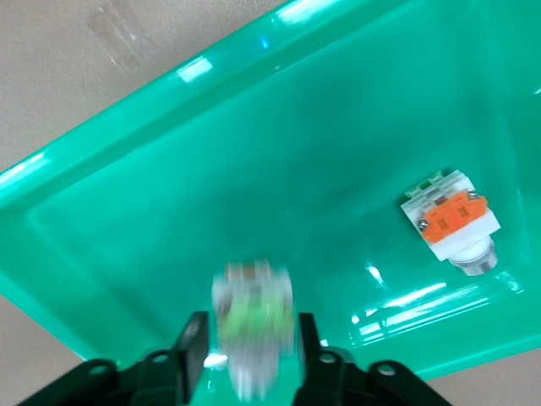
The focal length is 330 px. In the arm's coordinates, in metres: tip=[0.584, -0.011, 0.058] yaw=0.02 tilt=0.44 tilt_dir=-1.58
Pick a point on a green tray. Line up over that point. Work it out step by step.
Green tray: at (279, 148)
Spot straight below the gripper: (253, 311)
Gap right in the image ≈ 0.015 m
Gap up in the image ≈ 0.070 m
Image right, in the arm's axes = (cos(yaw), sin(yaw)) = (cos(0.02), sin(0.02)) = (1.000, 0.020)
Image up, in the arm's axes = (-sin(yaw), cos(yaw)) = (-0.020, 1.000)
Move = gap right × image right + gap up × image up = 0.015 × (1.000, 0.020) + 0.070 × (-0.020, 1.000) = (0.014, 0.070) m
Target = tip + move = (0.584, -0.011) + (0.014, 0.070) = (0.598, 0.059) m
Distance to move = √(0.014² + 0.070²) = 0.071 m
Lined up to begin with (within 0.02 m)? 0.071 ≥ 0.02, so no
